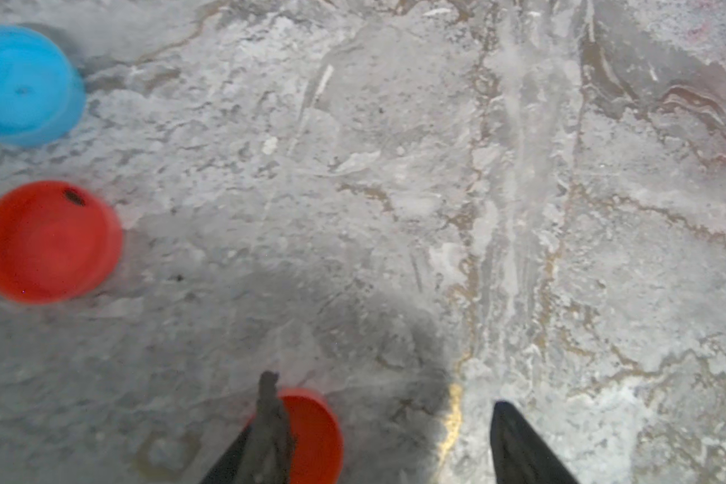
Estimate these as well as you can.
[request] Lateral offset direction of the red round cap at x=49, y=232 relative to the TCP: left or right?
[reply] Left
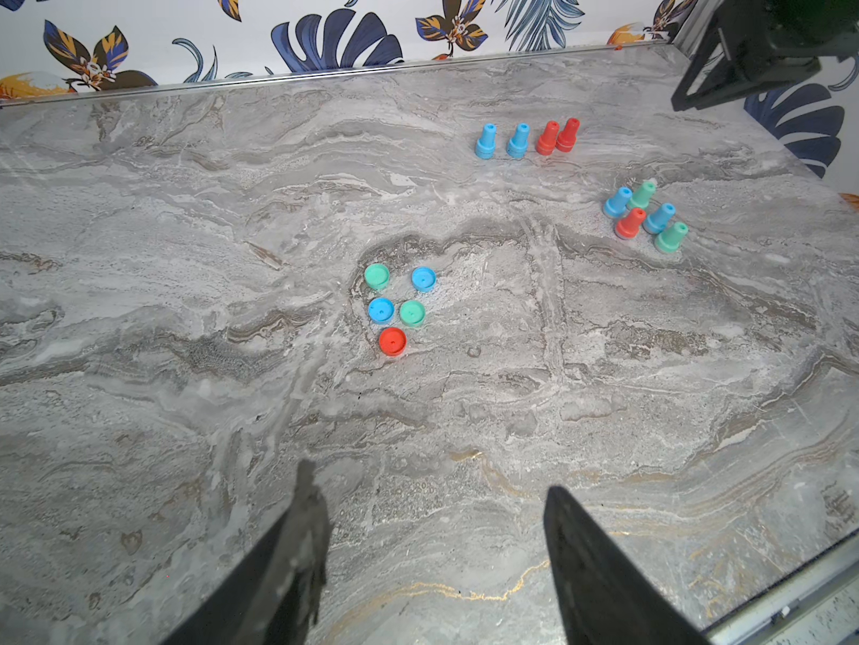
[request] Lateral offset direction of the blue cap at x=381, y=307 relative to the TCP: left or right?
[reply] Left
